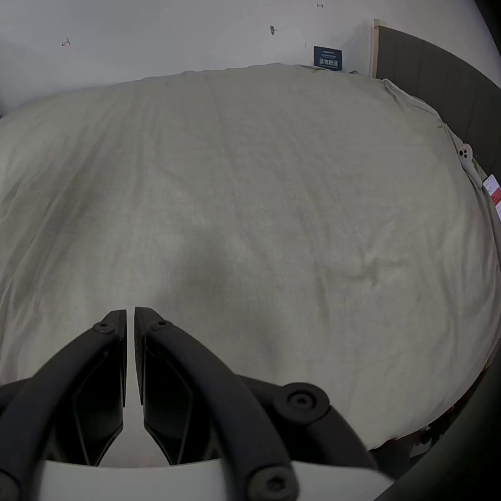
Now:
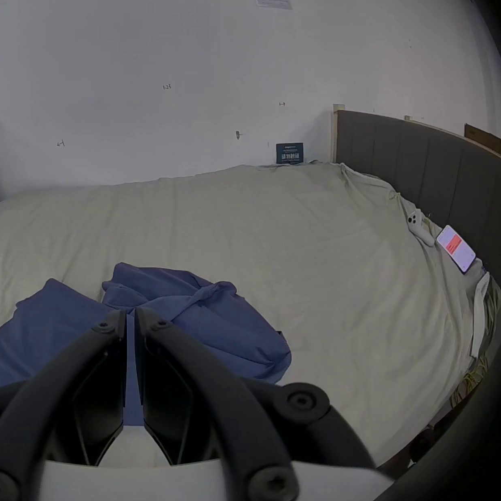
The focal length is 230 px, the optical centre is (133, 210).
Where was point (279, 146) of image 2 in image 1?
[316, 49]
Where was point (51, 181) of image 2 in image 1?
[58, 86]
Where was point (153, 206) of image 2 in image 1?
[186, 94]
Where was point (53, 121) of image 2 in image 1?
[55, 20]
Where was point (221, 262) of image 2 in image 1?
[291, 149]
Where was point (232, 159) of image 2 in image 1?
[267, 55]
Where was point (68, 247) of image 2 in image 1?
[87, 140]
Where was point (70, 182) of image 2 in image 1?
[80, 85]
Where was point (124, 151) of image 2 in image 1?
[142, 43]
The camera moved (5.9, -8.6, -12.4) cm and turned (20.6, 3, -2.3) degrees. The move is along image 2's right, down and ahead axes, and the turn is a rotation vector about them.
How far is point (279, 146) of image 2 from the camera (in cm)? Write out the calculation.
In image 1: (316, 49)
Lens distortion: too large to triangulate
Depth by eye ~ 106.1 cm
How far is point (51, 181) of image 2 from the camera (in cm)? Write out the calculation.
In image 1: (58, 86)
Lens distortion: too large to triangulate
Depth by eye ~ 137.3 cm
